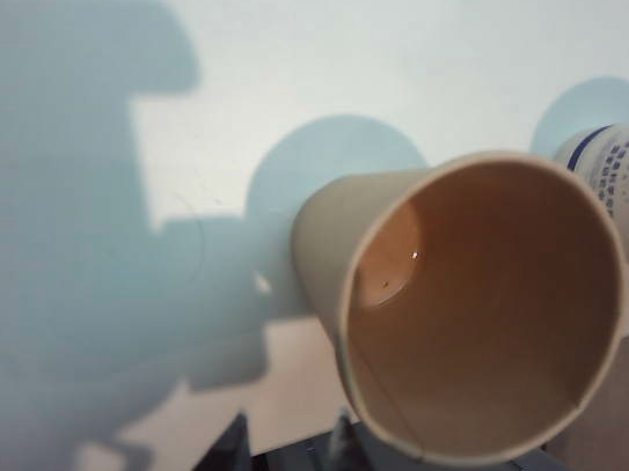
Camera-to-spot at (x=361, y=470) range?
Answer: 8.1 cm
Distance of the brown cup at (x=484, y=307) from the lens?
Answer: 17.7 cm
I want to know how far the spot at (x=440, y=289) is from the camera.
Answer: 20.2 cm
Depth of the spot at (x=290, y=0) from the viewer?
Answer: 18.4 cm
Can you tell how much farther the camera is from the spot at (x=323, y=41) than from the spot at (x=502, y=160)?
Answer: 7.3 cm
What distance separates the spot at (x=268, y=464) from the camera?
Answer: 74.5 cm
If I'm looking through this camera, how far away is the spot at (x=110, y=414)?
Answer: 19.4 cm
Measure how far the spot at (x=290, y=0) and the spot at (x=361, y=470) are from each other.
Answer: 15.7 cm
